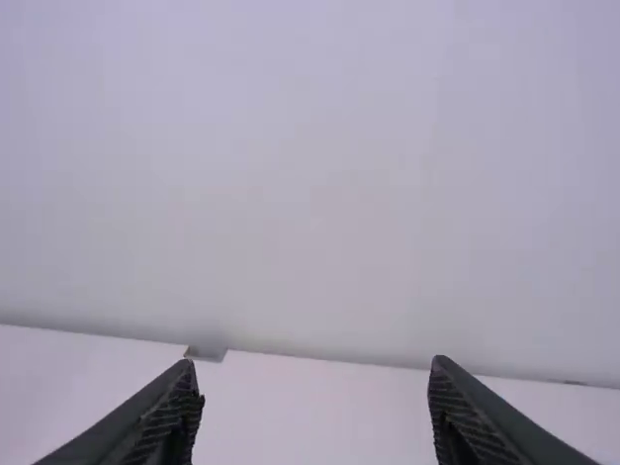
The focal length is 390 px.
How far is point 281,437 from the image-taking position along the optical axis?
0.482 metres

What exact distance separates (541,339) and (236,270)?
0.473 meters

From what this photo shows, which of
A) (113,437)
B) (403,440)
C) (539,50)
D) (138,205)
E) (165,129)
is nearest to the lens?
(113,437)

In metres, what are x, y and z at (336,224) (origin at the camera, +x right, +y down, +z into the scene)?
(0.038, -0.012, 0.547)

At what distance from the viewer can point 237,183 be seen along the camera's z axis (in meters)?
0.543

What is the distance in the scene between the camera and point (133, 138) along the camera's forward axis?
21.19 inches

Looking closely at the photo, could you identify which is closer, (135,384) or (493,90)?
(493,90)

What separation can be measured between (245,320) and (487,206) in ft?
1.324

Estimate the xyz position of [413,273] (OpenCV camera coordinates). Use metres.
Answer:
(0.150, 0.059, 0.561)

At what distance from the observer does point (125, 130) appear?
536mm

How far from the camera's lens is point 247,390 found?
0.553m

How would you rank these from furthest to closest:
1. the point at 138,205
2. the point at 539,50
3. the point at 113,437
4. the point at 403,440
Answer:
1. the point at 138,205
2. the point at 403,440
3. the point at 539,50
4. the point at 113,437

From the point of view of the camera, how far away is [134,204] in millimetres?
579

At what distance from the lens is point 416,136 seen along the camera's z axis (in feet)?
1.594

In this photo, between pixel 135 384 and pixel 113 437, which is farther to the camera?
pixel 135 384

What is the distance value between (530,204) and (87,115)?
60.8 cm

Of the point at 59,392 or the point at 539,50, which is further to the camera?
the point at 59,392

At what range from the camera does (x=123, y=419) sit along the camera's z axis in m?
0.064

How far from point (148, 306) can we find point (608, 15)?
730mm

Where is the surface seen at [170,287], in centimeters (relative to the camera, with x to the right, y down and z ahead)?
(-22.8, 9.0, 63.2)

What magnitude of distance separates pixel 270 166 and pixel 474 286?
33.6 centimetres

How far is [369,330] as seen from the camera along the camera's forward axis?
610 mm

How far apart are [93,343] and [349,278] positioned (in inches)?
17.24
